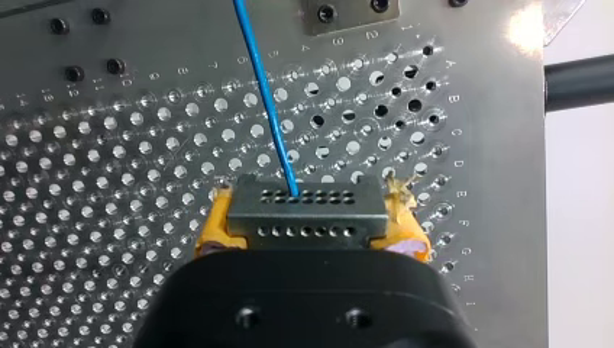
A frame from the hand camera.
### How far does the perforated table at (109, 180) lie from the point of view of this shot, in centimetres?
31.3 centimetres

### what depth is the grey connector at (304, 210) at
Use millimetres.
119 millimetres

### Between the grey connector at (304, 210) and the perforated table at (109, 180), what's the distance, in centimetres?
24.1 centimetres

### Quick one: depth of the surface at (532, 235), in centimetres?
29.9 centimetres

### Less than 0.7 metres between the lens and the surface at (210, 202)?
yes

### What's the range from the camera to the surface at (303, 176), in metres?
0.298 metres

